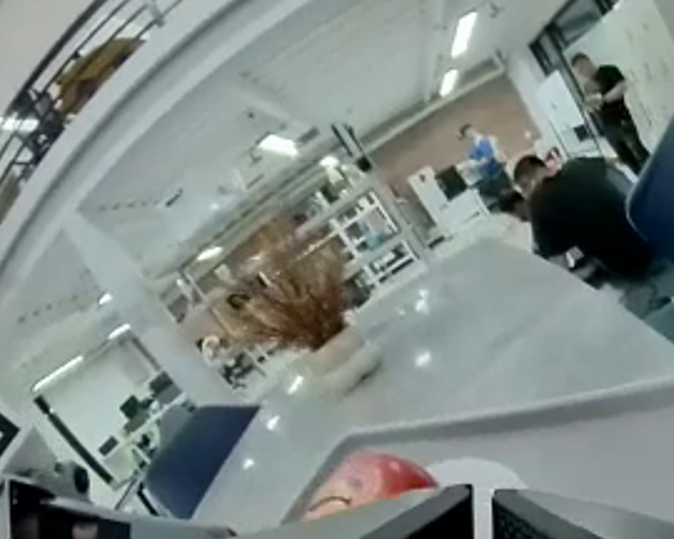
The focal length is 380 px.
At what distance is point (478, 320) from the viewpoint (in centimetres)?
48.5

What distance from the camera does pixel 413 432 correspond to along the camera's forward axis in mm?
307

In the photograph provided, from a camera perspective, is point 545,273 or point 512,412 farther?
point 545,273

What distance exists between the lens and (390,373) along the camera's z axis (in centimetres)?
53.5

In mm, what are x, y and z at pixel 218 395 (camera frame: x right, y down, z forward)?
(-999, 989, 3123)

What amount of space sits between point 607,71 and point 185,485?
4.159 m

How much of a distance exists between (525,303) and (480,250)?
396mm

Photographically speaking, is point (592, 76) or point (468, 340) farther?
point (592, 76)

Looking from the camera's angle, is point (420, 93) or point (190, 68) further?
point (420, 93)

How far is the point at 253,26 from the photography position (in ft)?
8.184

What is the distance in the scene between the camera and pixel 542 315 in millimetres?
371

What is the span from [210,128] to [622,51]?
4.360m

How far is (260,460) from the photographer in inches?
23.31

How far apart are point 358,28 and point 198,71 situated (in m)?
1.822

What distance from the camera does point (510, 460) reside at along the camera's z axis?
8.30 inches

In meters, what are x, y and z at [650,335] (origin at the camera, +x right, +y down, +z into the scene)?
(0.238, 0.049, 0.221)

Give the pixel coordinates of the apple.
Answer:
[370,482]

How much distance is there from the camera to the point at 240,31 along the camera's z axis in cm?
251.9
